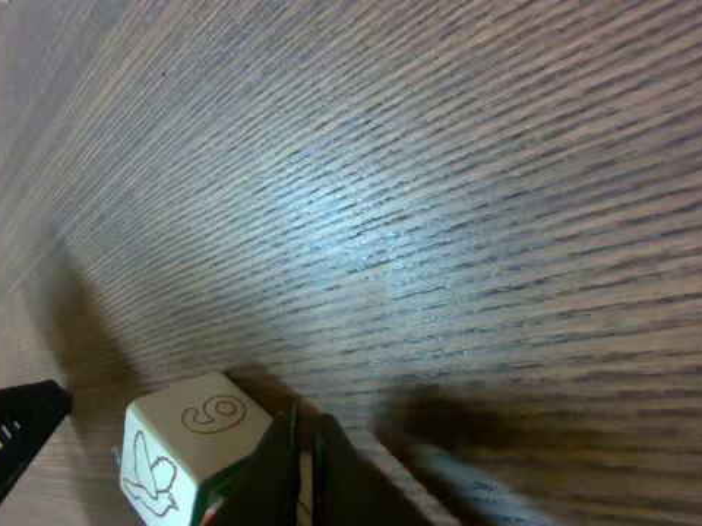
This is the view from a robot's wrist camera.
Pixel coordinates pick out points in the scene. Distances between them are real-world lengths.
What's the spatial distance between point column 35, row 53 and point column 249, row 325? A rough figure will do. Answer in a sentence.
I get 0.16 meters.
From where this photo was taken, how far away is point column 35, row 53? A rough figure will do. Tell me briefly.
Depth: 0.19 meters.
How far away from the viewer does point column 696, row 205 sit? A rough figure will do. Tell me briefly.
0.07 meters, roughly.
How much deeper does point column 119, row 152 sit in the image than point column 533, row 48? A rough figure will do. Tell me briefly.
0.08 meters behind.
